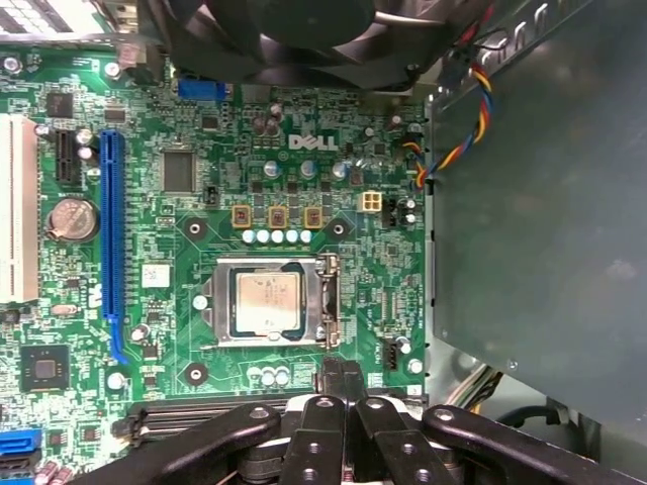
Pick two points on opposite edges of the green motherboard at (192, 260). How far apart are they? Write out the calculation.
Real span: about 20.0 cm
Edge pixels: (37, 260), (424, 260)
Apparent span = 424 - 37 = 387 px
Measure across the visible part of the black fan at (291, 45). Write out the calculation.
Real span: about 9.3 cm
Edge pixels: (166, 45), (451, 45)
Apparent span = 451 - 166 = 285 px
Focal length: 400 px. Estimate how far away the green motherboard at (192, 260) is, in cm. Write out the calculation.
Distance from the camera = focal length * real span / apparent span = 400 * 20.0 / 387 = 20.7 cm
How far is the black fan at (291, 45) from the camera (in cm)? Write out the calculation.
Distance from the camera = focal length * real span / apparent span = 400 * 9.3 / 285 = 13.1 cm
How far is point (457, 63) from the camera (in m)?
0.127
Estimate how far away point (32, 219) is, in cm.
19.0
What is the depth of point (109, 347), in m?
0.200
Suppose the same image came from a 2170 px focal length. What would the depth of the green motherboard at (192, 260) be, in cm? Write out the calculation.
Distance from the camera = focal length * real span / apparent span = 2170 * 20.0 / 387 = 112.1 cm
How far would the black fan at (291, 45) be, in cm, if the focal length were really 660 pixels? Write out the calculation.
Distance from the camera = focal length * real span / apparent span = 660 * 9.3 / 285 = 21.5 cm
